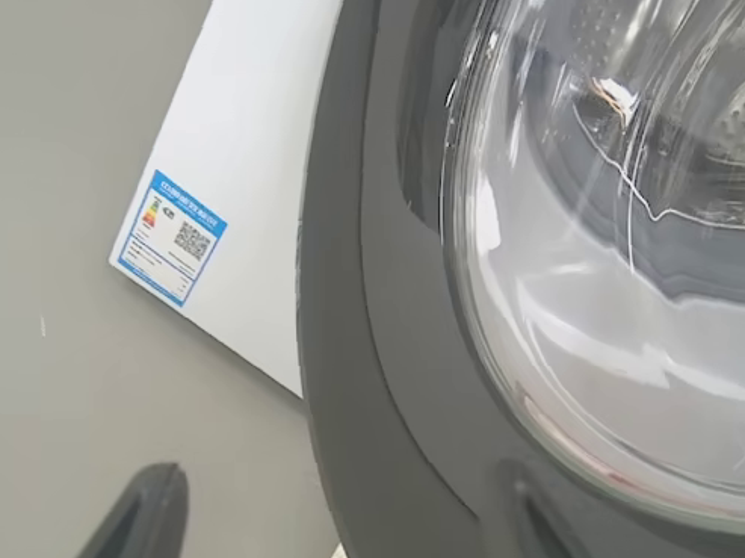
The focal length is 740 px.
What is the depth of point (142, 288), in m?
0.703
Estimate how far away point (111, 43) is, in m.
0.839
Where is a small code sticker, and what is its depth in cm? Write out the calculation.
Position in the image: (173, 229)
Edge pixels: (134, 219), (207, 259)
Size in pixels = √((207 − 134)² + (259 − 219)²) = 83 px
Physical size ≈ 7.2 cm
Distance from the camera = focal length × physical size ÷ size in pixels = 740 × 7.2 ÷ 83 = 64.2 cm
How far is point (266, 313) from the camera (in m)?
0.660
